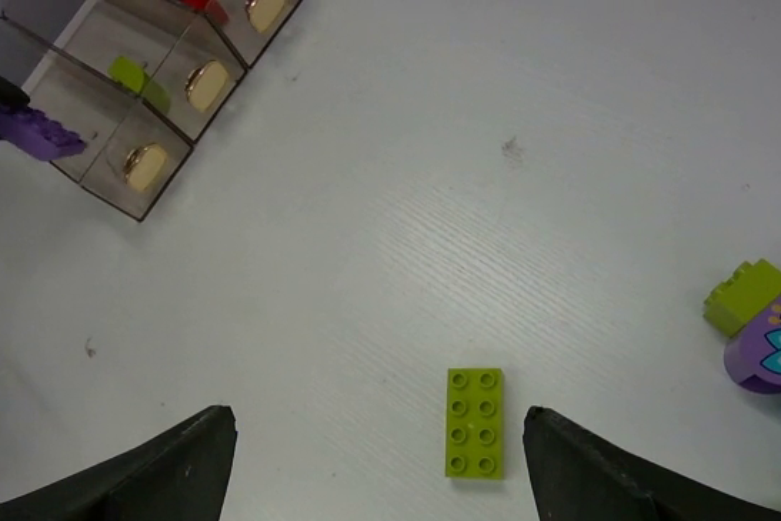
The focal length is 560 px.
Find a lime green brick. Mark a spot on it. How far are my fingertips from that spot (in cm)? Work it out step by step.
Where the fingertips would meet: at (376, 419), depth ≈ 14.9 cm
Lime green brick: at (474, 441), depth ≈ 32.0 cm
Forward = object depth - fingertip depth = 32.0 - 14.9 = 17.1 cm
Right of the fingertips ≈ 5.6 cm
Down from the fingertips ≈ 3.7 cm
Straight-line distance = √(forward² + right² + down²) = √(17.1² + 5.6² + 3.7²) = 18.4 cm
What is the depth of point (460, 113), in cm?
39.6
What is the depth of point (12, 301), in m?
0.492
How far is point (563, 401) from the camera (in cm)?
32.7
